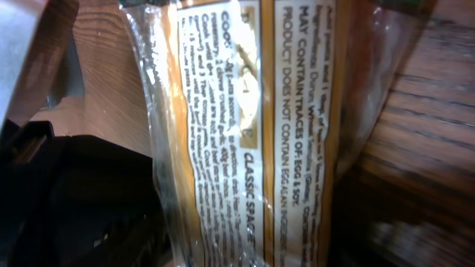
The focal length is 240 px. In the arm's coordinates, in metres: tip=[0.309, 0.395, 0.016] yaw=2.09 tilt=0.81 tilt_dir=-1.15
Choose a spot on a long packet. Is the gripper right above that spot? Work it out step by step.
Long packet: pixel (240, 58)
Going straight down, the gripper lands at: (273, 196)
Gap right in the picture ≈ 0.017 m, ignoring height (the point only appears left of the landing spot because of the viewpoint)
Gap up in the picture ≈ 0.063 m
Picture right, in the arm's axes = (cos(yaw), sin(yaw)) = (cos(2.09), sin(2.09)) = (-0.496, 0.868)
Picture up, in the arm's axes = (-sin(yaw), cos(yaw)) = (-0.868, -0.496)
Move = gap right × picture right + gap up × picture up = 0.017 × (-0.496, 0.868) + 0.063 × (-0.868, -0.496) = (-0.063, -0.016) m
Target = tip + move = (0.309, 0.395) + (-0.063, -0.016) = (0.246, 0.379) m
Distance to move = √((-0.063)² + (-0.016)²) = 0.065 m
Lined up (within 0.02 m)? 0.065 ≥ 0.02, so no
